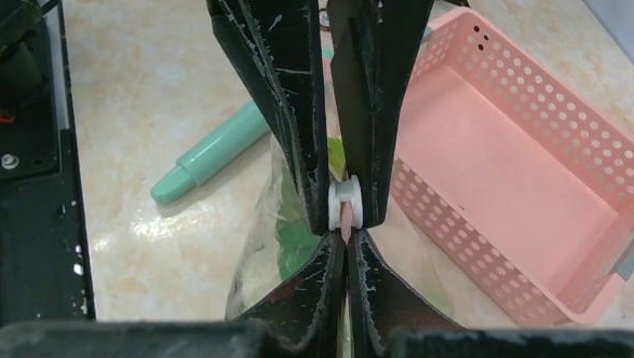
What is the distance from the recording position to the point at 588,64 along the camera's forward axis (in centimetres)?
60.7

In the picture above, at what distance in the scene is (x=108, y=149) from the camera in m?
0.47

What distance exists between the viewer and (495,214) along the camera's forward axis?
0.47 m

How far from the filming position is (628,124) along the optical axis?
22.07 inches

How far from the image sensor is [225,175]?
466 mm

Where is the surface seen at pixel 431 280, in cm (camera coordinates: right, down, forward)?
(10.8, 9.6, 43.3)

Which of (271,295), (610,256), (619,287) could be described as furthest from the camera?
(610,256)

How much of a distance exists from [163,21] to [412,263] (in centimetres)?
39.4

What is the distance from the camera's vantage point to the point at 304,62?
0.11 meters

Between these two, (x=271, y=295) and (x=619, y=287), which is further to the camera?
(x=619, y=287)

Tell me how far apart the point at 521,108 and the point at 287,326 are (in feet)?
1.68

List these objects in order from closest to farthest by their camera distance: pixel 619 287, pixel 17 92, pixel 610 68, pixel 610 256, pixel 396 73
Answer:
pixel 396 73
pixel 619 287
pixel 610 256
pixel 17 92
pixel 610 68

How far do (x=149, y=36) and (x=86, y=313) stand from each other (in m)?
0.31

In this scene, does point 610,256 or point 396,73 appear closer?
point 396,73

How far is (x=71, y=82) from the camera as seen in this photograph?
50.1 centimetres

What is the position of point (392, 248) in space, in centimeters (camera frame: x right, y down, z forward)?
(7.3, 6.7, 44.5)

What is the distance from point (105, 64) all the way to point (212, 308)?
0.29 m

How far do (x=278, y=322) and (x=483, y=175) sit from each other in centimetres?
45.9

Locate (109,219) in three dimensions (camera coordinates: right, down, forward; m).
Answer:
(-0.183, 0.036, 0.433)

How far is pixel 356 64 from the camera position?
0.12 m

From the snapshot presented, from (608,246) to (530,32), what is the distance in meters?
0.33

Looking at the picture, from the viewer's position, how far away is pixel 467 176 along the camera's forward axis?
49.3 cm

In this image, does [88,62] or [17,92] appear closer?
[17,92]
